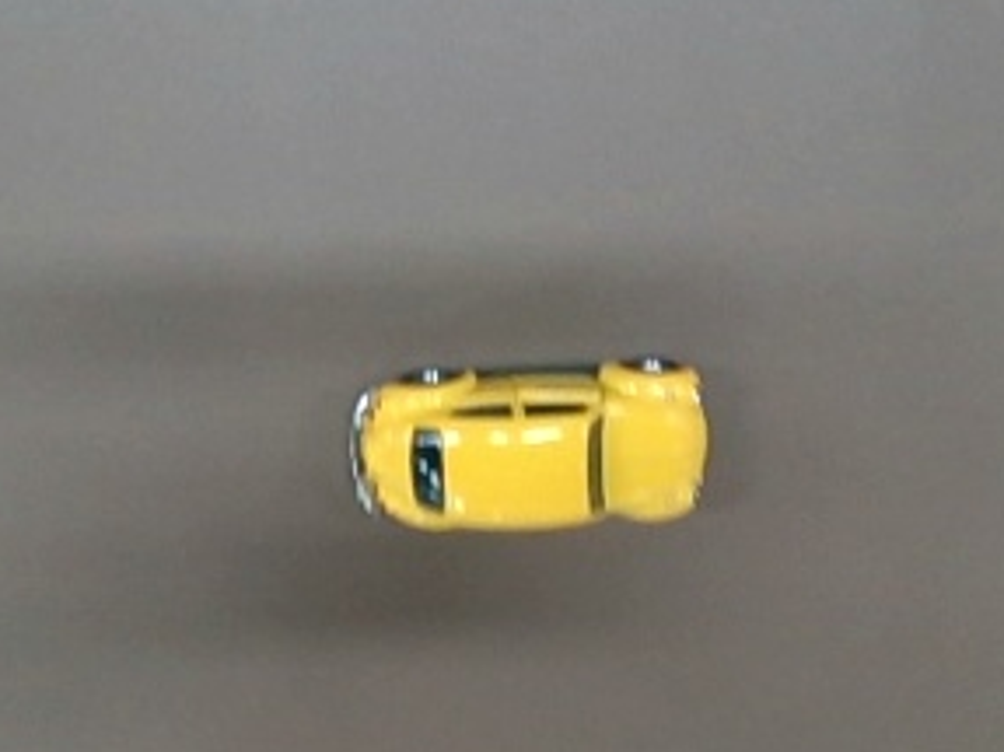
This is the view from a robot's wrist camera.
the car near (x=585, y=442) - width:
5 cm.
the car near (x=585, y=442) measured length:
11 cm.
